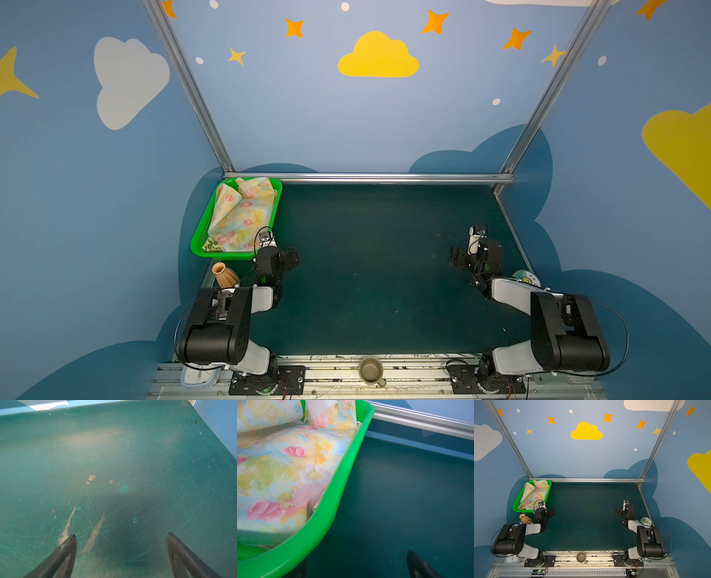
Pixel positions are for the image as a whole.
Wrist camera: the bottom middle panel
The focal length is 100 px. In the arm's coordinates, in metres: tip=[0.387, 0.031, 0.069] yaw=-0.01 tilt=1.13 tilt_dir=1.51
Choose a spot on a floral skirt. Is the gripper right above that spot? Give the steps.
Floral skirt: pixel (278, 469)
Going straight down, the gripper lands at: (353, 557)
Offset right in the image ≈ -0.106 m
Offset up in the image ≈ 0.085 m
Image right, in the arm's axes = (cos(yaw), sin(yaw)) = (cos(-0.01), sin(-0.01)) = (1.000, -0.010)
Image up, in the arm's axes = (-sin(yaw), cos(yaw)) = (0.010, 1.000)
Move = offset right * image right + offset up * image up = -0.106 * (1.000, -0.010) + 0.085 * (0.010, 1.000) = (-0.105, 0.086) m
Goal = tip + move = (0.387, 0.031) + (-0.105, 0.086) = (0.282, 0.117) m
Length of the move = sqrt((-0.105)^2 + 0.086^2) = 0.136 m
Lined up (within 0.02 m)? 0.136 >= 0.02, so no
